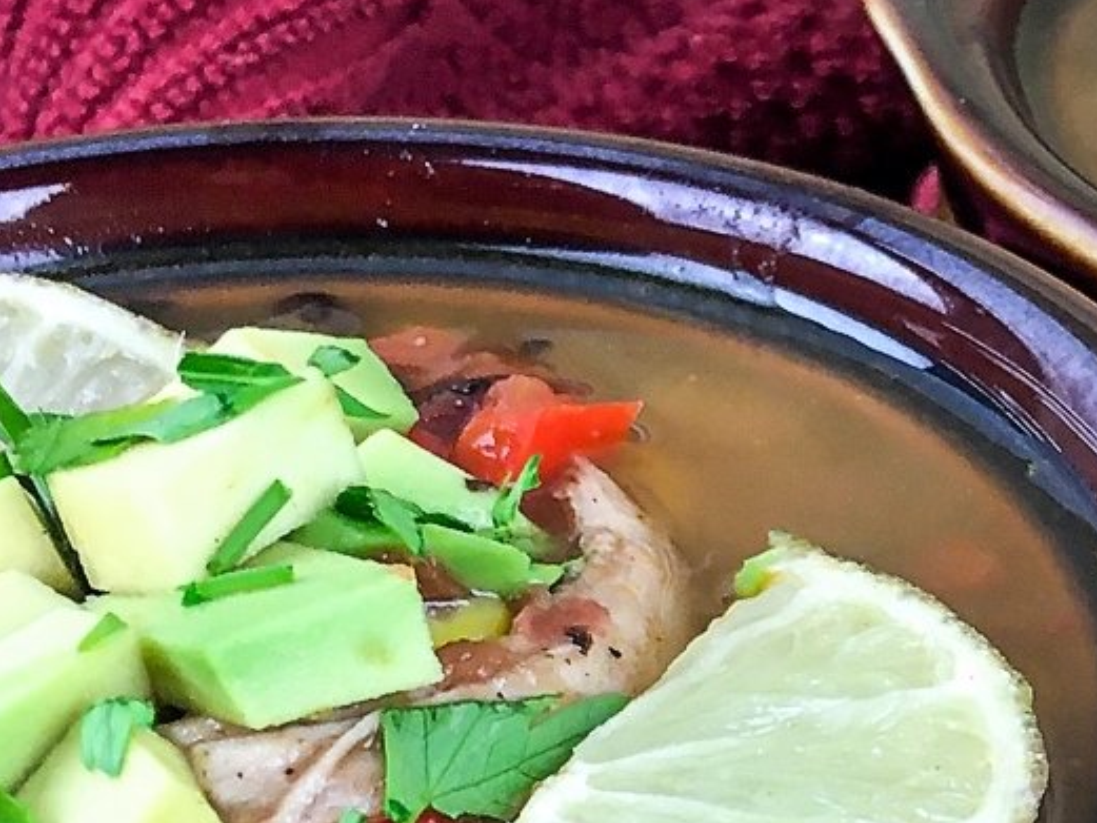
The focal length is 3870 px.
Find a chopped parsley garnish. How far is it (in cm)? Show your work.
Location: (479, 752)
Endpoints: (382, 779), (624, 697)
Size in the image = sqrt((624 - 382)^2 + (779 - 697)^2) = 256 px
Real size: about 1.6 cm
Distance from the camera = focal length * real size / size in the image = 3870 * 1.6 / 256 = 24.2 cm
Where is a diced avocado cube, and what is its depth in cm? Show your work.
Location: (285, 636)
Endpoints: (144, 647), (428, 626)
Size in the image = sqrt((428 - 144)^2 + (647 - 626)^2) = 285 px
Real size: about 1.8 cm
Distance from the camera = focal length * real size / size in the image = 3870 * 1.8 / 285 = 24.4 cm
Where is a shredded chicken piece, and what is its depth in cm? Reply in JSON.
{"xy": [531, 657], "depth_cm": 25.1}
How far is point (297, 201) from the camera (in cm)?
29.3
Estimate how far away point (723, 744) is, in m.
0.240
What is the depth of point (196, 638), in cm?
24.2
